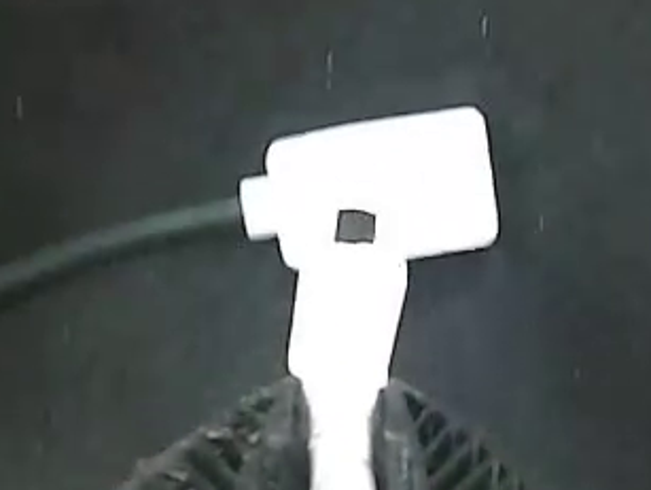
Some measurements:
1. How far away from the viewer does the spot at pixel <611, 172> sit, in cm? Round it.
approximately 23 cm
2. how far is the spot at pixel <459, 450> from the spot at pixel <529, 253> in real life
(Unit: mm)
approximately 126 mm
